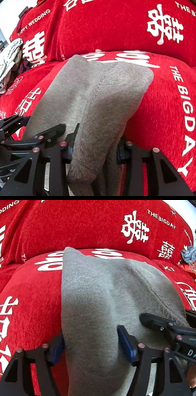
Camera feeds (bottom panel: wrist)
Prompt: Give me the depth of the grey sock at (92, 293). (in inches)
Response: 4.7

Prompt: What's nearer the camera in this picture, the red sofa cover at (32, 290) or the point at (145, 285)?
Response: point at (145, 285)

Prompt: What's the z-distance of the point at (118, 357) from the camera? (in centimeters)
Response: 8.4

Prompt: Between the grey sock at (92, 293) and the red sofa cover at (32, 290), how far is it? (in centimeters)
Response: 15.9

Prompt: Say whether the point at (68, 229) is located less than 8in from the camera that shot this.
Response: no

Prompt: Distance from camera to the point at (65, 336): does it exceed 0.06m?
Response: yes

